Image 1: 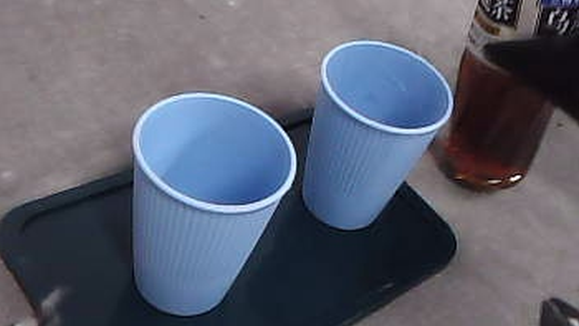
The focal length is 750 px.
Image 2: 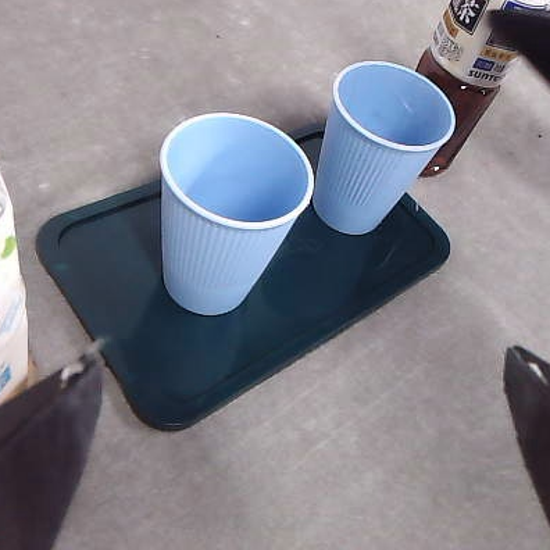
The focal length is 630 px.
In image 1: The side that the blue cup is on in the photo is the right.
